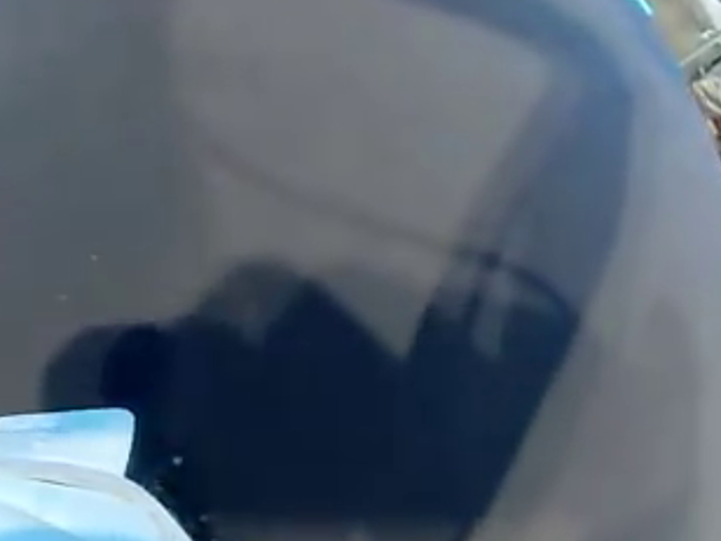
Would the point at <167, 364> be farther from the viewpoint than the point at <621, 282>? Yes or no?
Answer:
no
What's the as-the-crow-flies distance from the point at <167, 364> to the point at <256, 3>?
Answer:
22.5 centimetres
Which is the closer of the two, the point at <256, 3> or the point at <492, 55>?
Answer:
the point at <256, 3>
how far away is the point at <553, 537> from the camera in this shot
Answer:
25.6 centimetres
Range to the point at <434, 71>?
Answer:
30.7 centimetres
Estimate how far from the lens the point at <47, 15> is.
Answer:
22.7 centimetres
